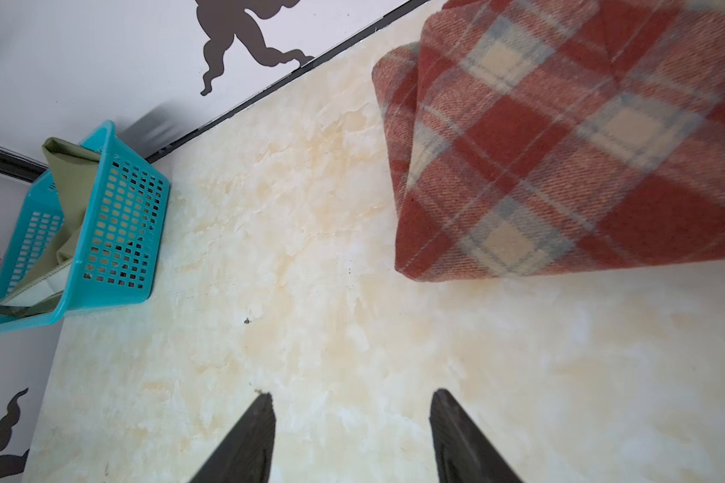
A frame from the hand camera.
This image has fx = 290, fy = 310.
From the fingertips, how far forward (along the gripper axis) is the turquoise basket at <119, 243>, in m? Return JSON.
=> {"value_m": 0.29}
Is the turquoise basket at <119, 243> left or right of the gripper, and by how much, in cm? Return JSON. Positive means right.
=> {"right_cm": -31}
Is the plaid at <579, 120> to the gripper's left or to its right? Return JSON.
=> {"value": "right"}
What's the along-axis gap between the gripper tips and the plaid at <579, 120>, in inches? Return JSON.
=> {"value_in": 5}
